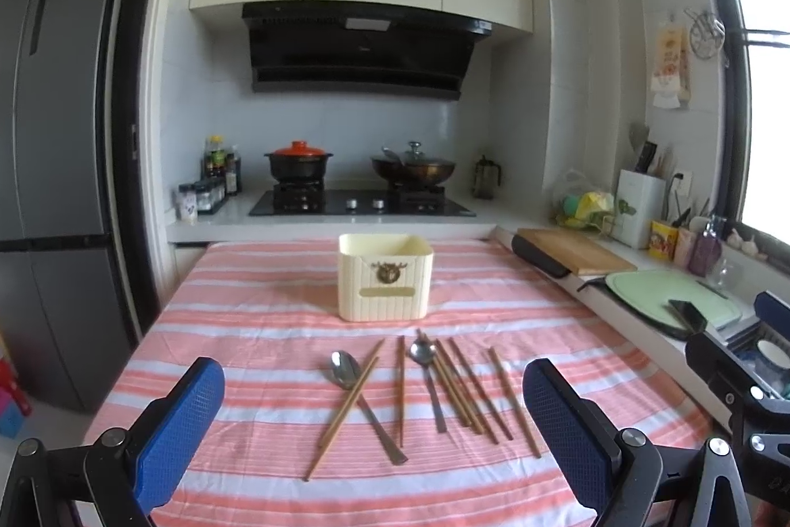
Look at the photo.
Q: Confirm or deny: the cream utensil box @ (383,271) is wider than 39 cm.
A. No
B. Yes
A: A
Q: The cream utensil box @ (383,271) vs the large spoon @ (345,367), which is nearer the lens?
A. the large spoon
B. the cream utensil box
A: A
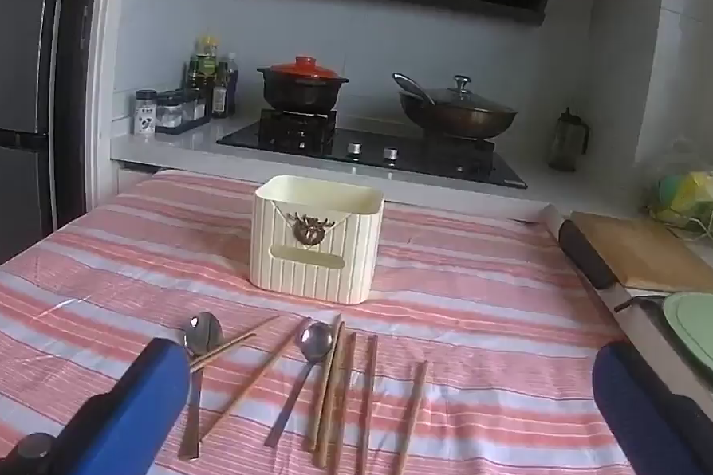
Q: The black gas hob vs the cream utensil box @ (315,233), which is nearer the lens?
A. the cream utensil box
B. the black gas hob
A: A
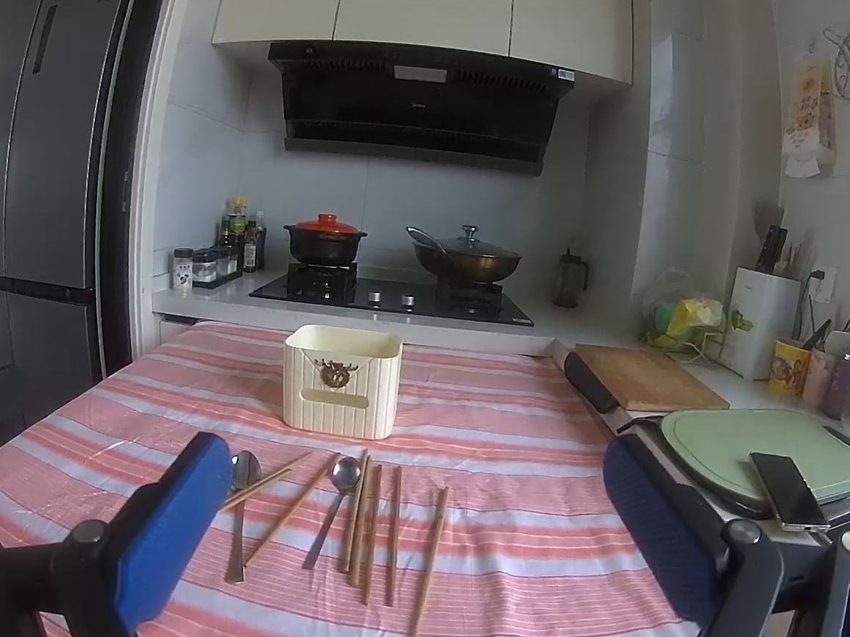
Q: The cream utensil box @ (339,374) vs the fridge @ (45,258), which is nearer the lens?
A. the cream utensil box
B. the fridge
A: A
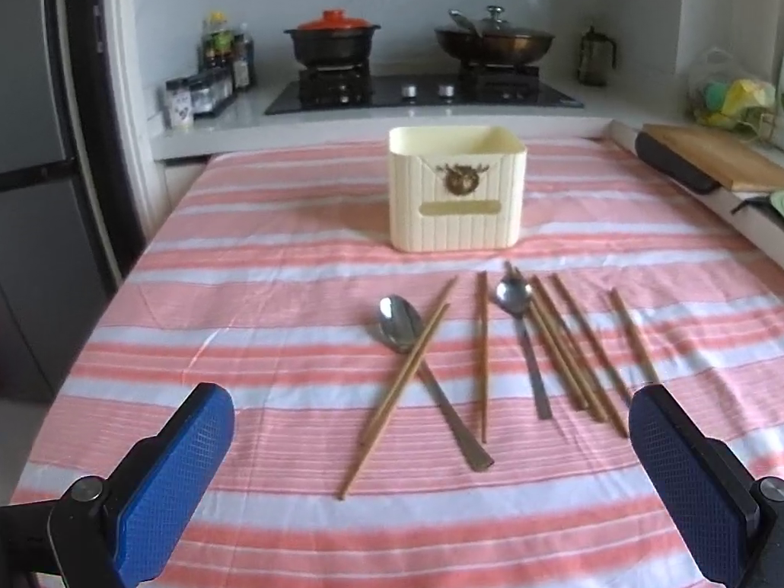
Q: The large spoon @ (397,318) vs the cream utensil box @ (453,180), which is nearer the lens?
A. the large spoon
B. the cream utensil box
A: A
